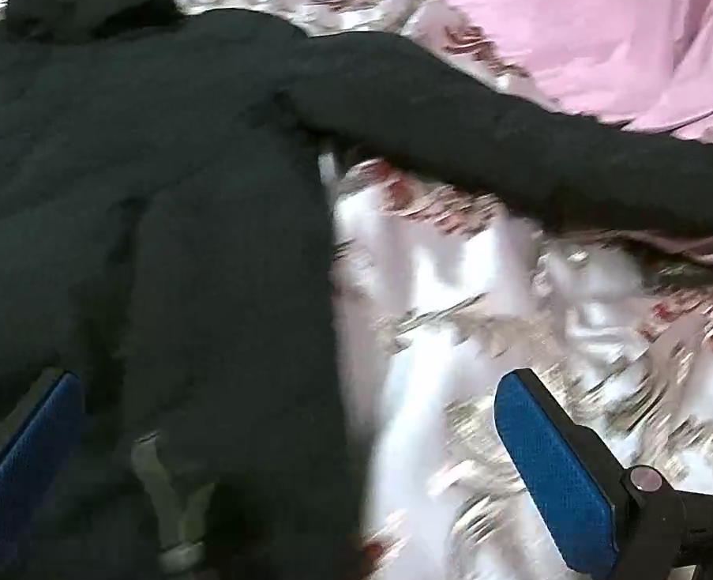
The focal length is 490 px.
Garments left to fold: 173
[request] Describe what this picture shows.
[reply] A black garment lies spread out on shiny, pale patterned fabric, with pink cloth at the upper right and blue-padded gripper fingers at the lower edges.
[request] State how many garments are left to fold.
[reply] 173 garments
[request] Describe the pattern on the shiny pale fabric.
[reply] Floral, with reddish and tan designs
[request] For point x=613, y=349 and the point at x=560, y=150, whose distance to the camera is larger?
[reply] the point at x=560, y=150
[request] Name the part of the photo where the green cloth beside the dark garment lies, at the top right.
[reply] The cloth at the top right is pink, not green
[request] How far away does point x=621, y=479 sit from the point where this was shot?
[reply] 72 millimetres
